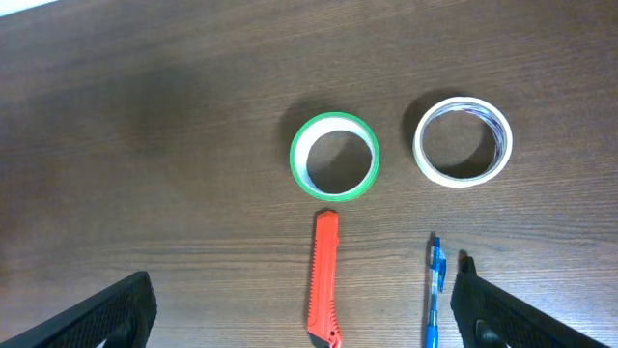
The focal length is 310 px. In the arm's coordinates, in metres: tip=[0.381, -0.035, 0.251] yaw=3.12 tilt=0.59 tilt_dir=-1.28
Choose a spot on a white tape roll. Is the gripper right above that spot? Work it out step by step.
White tape roll: at (473, 105)
Going straight down, the gripper lands at: (354, 234)
Offset right in the image: about 0.123 m
Offset up in the image: about 0.132 m
Image right, in the arm's axes = (cos(yaw), sin(yaw)) = (cos(3.12), sin(3.12)) = (-1.000, 0.022)
Image up, in the arm's axes = (-sin(yaw), cos(yaw)) = (-0.022, -1.000)
Move = offset right * image right + offset up * image up = 0.123 * (-1.000, 0.022) + 0.132 * (-0.022, -1.000) = (-0.126, -0.129) m
Goal = tip + move = (0.381, -0.035) + (-0.126, -0.129) = (0.255, -0.164) m
Distance to move = sqrt((-0.126)^2 + (-0.129)^2) = 0.180 m
Lined up (within 0.02 m)? 0.180 >= 0.02, so no
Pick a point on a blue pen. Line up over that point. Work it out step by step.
Blue pen: at (438, 260)
Going straight down, the gripper lands at: (354, 234)
Offset right in the image: about 0.086 m
Offset up in the image: about -0.024 m
Image right, in the arm's axes = (cos(yaw), sin(yaw)) = (cos(3.12), sin(3.12)) = (-1.000, 0.022)
Image up, in the arm's axes = (-sin(yaw), cos(yaw)) = (-0.022, -1.000)
Move = offset right * image right + offset up * image up = 0.086 * (-1.000, 0.022) + (-0.024) * (-0.022, -1.000) = (-0.085, 0.026) m
Goal = tip + move = (0.381, -0.035) + (-0.085, 0.026) = (0.296, -0.009) m
Distance to move = sqrt((-0.085)^2 + 0.026^2) = 0.089 m
Already lined up (within 0.02 m)? 0.089 >= 0.02, so no
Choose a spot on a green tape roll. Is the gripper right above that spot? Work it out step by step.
Green tape roll: at (329, 122)
Going straight down, the gripper lands at: (354, 234)
Offset right in the image: about -0.022 m
Offset up in the image: about 0.118 m
Image right, in the arm's axes = (cos(yaw), sin(yaw)) = (cos(3.12), sin(3.12)) = (-1.000, 0.022)
Image up, in the arm's axes = (-sin(yaw), cos(yaw)) = (-0.022, -1.000)
Move = offset right * image right + offset up * image up = -0.022 * (-1.000, 0.022) + 0.118 * (-0.022, -1.000) = (0.019, -0.118) m
Goal = tip + move = (0.381, -0.035) + (0.019, -0.118) = (0.400, -0.153) m
Distance to move = sqrt(0.019^2 + (-0.118)^2) = 0.120 m
Lined up (within 0.02 m)? 0.120 >= 0.02, so no
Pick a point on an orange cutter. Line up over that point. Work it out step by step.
Orange cutter: at (323, 327)
Going straight down, the gripper lands at: (354, 234)
Offset right in the image: about -0.034 m
Offset up in the image: about -0.097 m
Image right, in the arm's axes = (cos(yaw), sin(yaw)) = (cos(3.12), sin(3.12)) = (-1.000, 0.022)
Image up, in the arm's axes = (-sin(yaw), cos(yaw)) = (-0.022, -1.000)
Move = offset right * image right + offset up * image up = -0.034 * (-1.000, 0.022) + (-0.097) * (-0.022, -1.000) = (0.036, 0.096) m
Goal = tip + move = (0.381, -0.035) + (0.036, 0.096) = (0.417, 0.061) m
Distance to move = sqrt(0.036^2 + 0.096^2) = 0.103 m
Already lined up (within 0.02 m)? 0.103 >= 0.02, so no
